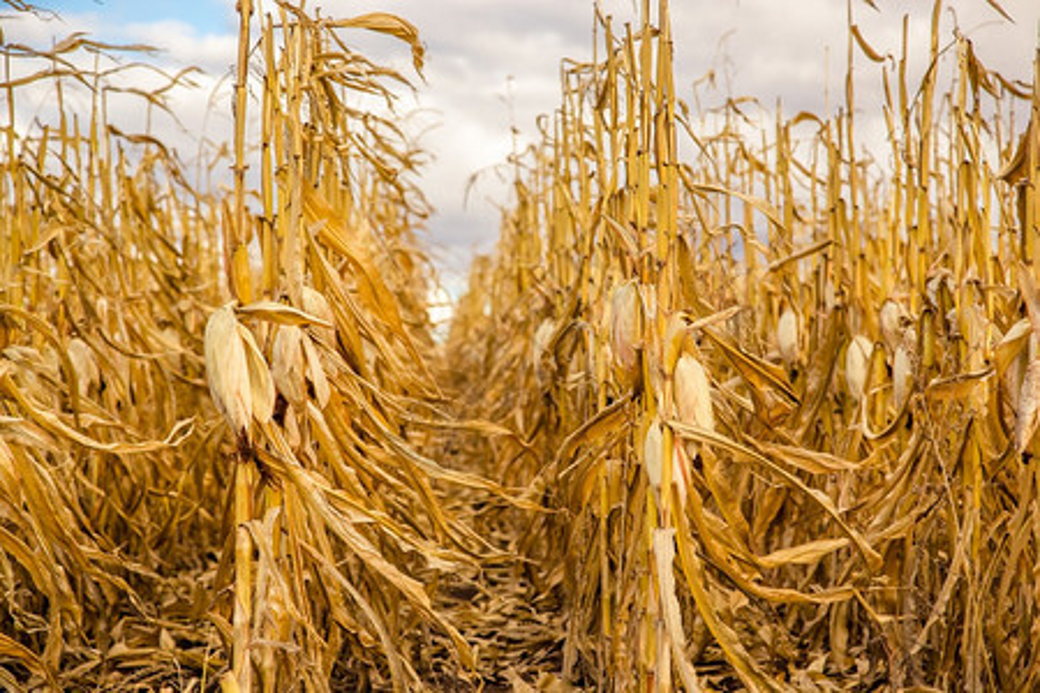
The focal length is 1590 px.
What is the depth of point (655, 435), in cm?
368.1
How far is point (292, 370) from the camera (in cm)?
382.6
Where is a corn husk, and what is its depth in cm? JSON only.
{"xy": [694, 393], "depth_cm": 374.1}
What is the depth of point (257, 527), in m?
3.682
